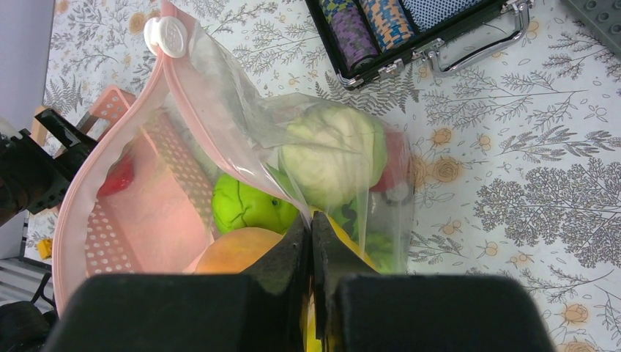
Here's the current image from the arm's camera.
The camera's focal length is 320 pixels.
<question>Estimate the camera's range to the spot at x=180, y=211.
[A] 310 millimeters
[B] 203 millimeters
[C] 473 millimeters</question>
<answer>C</answer>
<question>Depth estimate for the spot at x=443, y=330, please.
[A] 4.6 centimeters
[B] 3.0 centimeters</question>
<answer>B</answer>
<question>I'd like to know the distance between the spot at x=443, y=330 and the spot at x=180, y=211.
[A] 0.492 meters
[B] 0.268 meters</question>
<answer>A</answer>
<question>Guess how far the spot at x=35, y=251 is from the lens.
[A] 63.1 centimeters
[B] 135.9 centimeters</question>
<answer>A</answer>
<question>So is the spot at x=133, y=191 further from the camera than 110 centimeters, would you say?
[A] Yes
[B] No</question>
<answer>B</answer>
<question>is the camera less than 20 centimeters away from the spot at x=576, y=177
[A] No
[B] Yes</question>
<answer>A</answer>
